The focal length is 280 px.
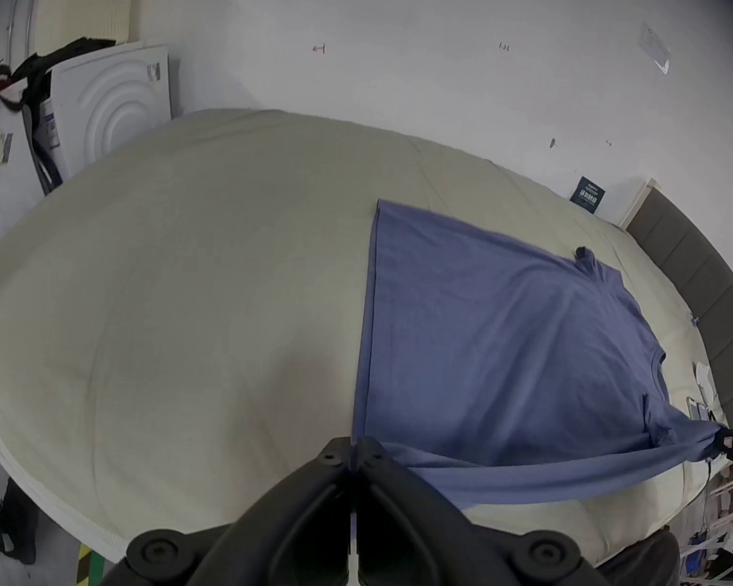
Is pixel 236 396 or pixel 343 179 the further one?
pixel 343 179

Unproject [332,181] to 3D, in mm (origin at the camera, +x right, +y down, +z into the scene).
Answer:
(-60, -203, 473)

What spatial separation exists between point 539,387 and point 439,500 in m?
0.28

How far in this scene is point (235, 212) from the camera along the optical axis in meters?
0.36

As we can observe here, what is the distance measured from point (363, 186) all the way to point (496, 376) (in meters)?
0.38

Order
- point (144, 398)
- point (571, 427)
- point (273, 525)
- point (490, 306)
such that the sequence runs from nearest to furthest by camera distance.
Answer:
point (273, 525) → point (144, 398) → point (571, 427) → point (490, 306)

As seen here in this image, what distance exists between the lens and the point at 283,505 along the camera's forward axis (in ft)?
0.18

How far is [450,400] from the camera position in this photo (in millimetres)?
239

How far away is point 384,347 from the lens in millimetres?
264

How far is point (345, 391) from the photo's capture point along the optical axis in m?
0.23

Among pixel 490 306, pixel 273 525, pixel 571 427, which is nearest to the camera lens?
pixel 273 525

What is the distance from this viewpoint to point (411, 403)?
0.23 m

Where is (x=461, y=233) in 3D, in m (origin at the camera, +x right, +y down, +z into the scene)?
(0.159, -0.102, 0.446)

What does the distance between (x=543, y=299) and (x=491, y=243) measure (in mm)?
132

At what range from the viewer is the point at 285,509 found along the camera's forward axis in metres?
0.06

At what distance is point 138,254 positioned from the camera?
273mm

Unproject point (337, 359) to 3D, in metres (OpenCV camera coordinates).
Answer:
(-0.026, 0.060, 0.244)

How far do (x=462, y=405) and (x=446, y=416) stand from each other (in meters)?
0.02

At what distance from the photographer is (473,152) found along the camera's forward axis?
979 mm

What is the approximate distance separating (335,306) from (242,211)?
0.697ft

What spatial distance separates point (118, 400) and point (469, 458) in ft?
1.03

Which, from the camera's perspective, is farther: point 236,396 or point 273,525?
point 236,396

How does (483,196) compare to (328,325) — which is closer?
(328,325)
